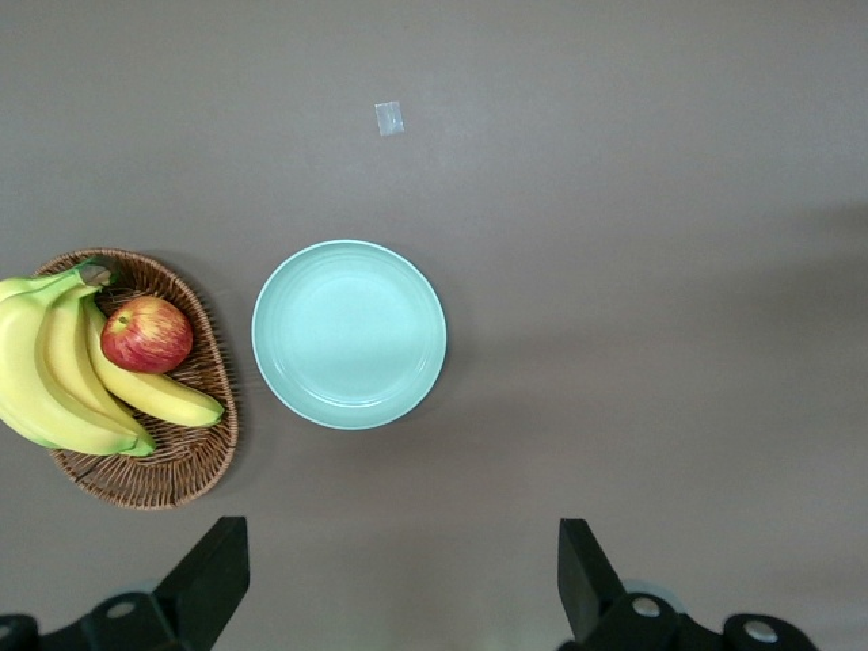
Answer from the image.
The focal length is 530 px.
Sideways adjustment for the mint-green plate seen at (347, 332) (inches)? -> left 3.4
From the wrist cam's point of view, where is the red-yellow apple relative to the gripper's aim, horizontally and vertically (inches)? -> left 10.2, then up 1.1
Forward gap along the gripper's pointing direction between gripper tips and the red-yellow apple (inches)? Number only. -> 12.6
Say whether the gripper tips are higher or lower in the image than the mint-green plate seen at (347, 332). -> lower
